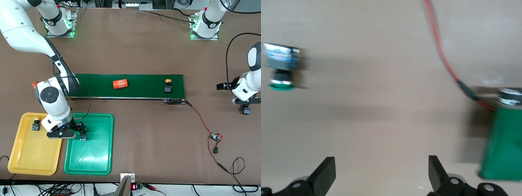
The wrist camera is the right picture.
What's the planar correction from the current tool axis to the green-capped switch @ (280,67)? Answer in m. Round it.
0.18 m left / 0.11 m up

